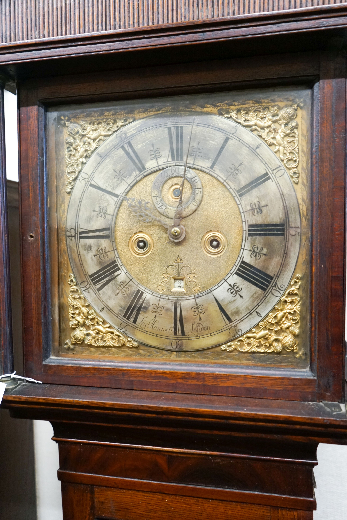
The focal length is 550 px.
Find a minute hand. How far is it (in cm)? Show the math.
Pixel: (182, 184)
Edges: (174, 224), (194, 116)
Size in the image = sqrt((194 - 174)**2 + (224 - 116)**2) = 110 px
Physical size ~ 13.4 cm
Distance = focal length * physical size / size in the image = 550 * 13.4 / 110 = 67.0 cm
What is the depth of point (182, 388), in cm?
66.5
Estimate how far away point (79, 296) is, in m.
0.703
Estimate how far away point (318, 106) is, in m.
0.631
